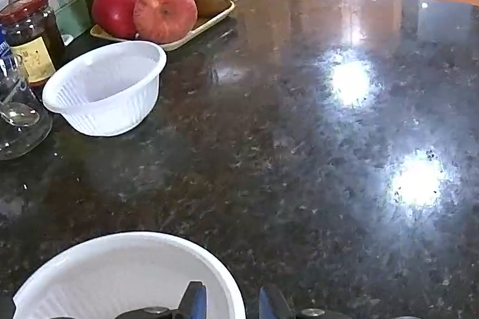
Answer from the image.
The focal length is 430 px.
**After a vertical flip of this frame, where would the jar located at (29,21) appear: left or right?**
left

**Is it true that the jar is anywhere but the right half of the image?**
yes

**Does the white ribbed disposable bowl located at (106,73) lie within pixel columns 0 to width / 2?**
yes

